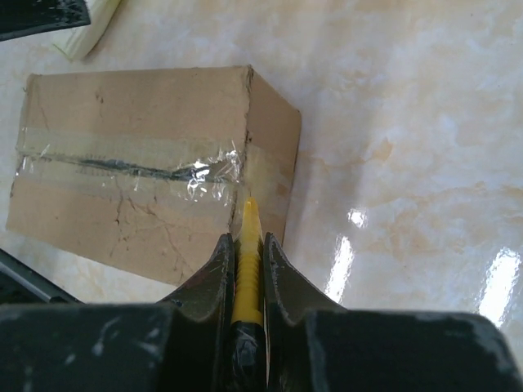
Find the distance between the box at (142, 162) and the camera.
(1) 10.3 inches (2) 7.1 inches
(1) 10.3 inches
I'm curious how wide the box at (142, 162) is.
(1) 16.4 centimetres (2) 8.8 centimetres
(1) 16.4 centimetres
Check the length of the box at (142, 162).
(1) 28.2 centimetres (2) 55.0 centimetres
(1) 28.2 centimetres
